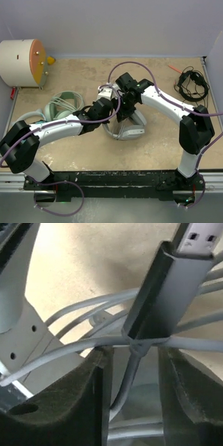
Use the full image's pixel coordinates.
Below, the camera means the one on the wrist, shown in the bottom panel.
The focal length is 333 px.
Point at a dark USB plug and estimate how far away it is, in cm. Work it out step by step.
Pixel: (174, 285)
Edge pixels: (150, 266), (198, 290)
Size in pixels = √((198 − 150)² + (290 − 266)²) = 54 px
Real size ≈ 1.7 cm
Distance = focal length × real size / size in pixels = 333 × 1.7 / 54 = 10.5 cm
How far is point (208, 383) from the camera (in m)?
0.092
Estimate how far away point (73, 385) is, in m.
0.089
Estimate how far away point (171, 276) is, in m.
0.097
